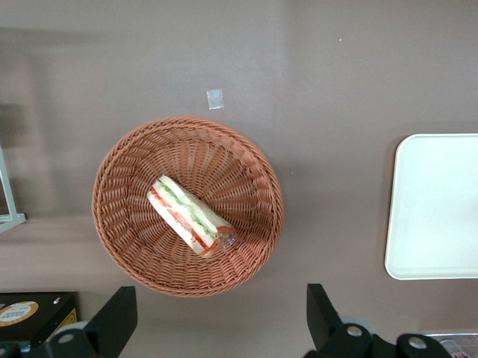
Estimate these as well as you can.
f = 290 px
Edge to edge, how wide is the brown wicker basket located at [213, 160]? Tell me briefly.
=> The brown wicker basket located at [213, 160]: about 29.6 centimeters.
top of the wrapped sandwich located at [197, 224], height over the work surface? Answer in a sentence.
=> It reaches 12.5 centimeters.
